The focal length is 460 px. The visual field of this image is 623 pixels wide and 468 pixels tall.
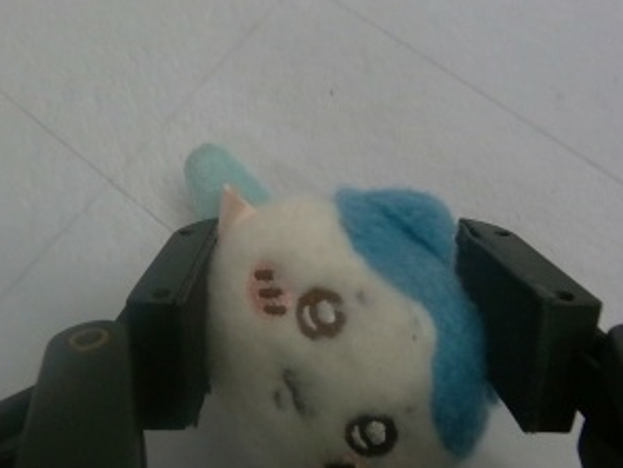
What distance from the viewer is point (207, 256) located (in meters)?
0.08

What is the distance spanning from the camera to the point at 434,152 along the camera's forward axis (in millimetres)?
140

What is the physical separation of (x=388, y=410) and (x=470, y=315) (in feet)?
0.07

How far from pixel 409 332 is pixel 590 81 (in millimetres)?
127

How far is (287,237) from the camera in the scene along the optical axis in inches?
2.82

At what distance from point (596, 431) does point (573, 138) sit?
4.13 inches

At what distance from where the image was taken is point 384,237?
0.07 meters

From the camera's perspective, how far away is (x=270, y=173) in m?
0.14

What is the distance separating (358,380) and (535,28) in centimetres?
14.2

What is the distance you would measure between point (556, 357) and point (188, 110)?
119mm

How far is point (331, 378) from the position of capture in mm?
65

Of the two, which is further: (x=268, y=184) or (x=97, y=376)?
(x=268, y=184)

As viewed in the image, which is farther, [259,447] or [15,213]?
[15,213]

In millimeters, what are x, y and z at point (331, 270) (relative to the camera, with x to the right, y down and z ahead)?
(3, 5, 68)

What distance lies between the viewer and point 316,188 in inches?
5.38

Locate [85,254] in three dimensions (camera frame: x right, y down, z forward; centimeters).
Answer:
(-6.6, 0.6, 13.0)

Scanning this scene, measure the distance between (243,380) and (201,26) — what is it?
0.12 metres

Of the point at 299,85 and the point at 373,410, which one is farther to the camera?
the point at 299,85

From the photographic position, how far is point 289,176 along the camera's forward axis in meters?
0.14

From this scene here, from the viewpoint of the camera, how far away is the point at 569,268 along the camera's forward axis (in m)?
0.13

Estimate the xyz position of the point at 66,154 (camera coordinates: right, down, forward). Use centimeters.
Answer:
(-7.5, -2.4, 13.8)
